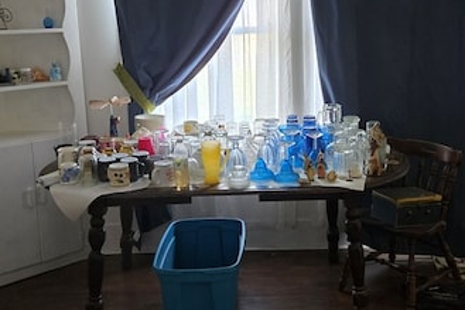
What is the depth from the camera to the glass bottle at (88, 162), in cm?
298.0
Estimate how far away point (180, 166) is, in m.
2.895
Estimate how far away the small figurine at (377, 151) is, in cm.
306.4
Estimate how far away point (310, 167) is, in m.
2.926
